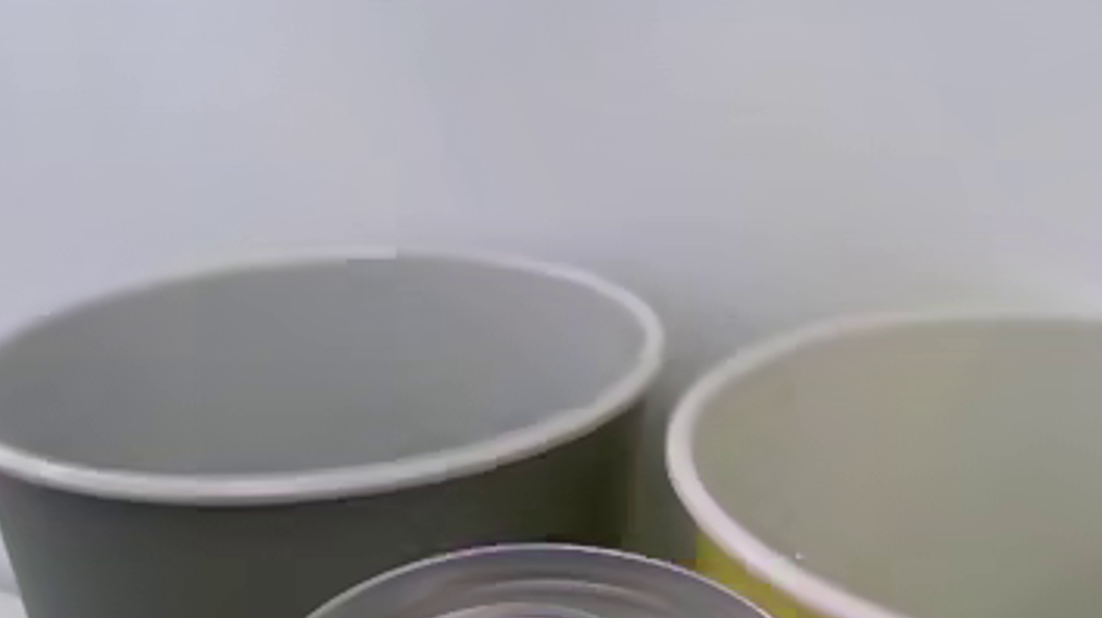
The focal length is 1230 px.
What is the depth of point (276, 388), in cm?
44.2
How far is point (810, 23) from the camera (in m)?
0.375
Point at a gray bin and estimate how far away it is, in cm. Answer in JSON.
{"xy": [157, 500], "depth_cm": 27.3}
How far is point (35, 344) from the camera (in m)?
0.377
